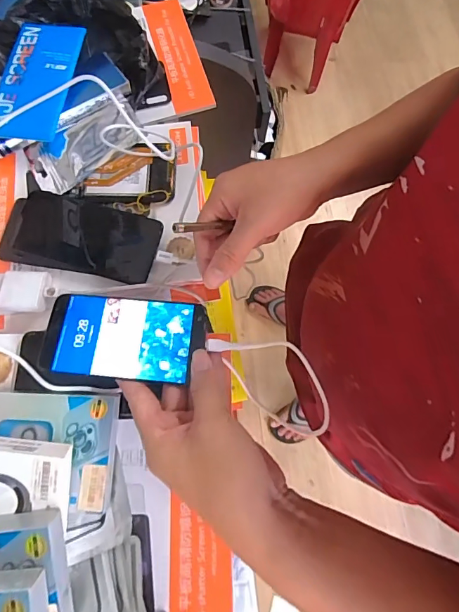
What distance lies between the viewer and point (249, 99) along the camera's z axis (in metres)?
0.69

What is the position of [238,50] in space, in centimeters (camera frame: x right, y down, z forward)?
(2.0, -53.5, 74.9)

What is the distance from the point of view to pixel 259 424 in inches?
55.95

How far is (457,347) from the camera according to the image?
255 mm

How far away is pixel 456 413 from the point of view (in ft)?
0.86

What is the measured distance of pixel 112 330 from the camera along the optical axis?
40.0cm

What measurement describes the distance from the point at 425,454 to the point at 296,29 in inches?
58.68

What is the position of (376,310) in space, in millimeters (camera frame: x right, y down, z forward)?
(114, -5, 337)

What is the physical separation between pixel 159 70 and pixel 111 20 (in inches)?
4.05

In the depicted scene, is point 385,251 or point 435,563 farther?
point 435,563

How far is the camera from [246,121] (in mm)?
761

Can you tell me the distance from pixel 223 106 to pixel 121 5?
0.869 ft

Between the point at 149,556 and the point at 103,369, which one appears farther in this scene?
the point at 149,556

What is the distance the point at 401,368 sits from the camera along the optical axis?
0.31m

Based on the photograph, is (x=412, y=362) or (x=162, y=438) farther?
(x=162, y=438)

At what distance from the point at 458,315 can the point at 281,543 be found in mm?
190

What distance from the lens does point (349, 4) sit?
119.5 centimetres

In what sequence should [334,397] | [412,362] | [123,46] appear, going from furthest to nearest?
[123,46] > [334,397] > [412,362]

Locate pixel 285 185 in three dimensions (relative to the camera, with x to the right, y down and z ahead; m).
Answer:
(0.047, -0.105, 0.329)

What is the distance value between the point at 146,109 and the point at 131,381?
33.4 cm

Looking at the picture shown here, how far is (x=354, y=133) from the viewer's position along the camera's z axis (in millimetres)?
365

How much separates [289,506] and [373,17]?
2043mm

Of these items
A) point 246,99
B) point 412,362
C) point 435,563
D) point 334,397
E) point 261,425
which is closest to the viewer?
point 412,362
